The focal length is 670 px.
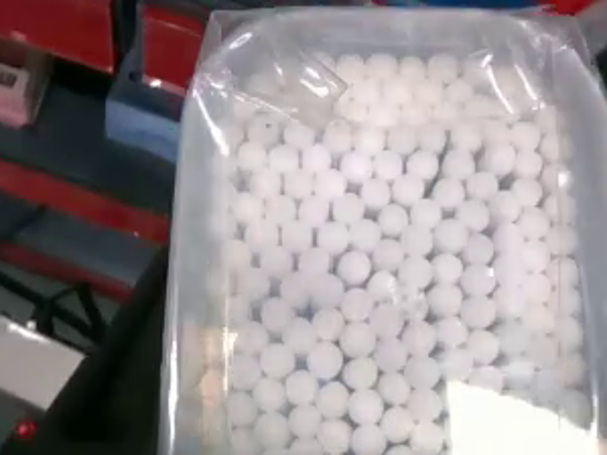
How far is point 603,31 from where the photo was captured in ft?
0.796

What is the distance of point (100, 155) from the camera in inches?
29.16

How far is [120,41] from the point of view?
33.5cm

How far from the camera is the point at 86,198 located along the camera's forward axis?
75.0 centimetres

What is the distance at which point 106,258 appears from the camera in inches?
44.06

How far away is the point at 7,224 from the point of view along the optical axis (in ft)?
3.599

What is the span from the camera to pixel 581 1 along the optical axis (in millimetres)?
226

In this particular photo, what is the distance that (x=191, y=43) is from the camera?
31.5 cm
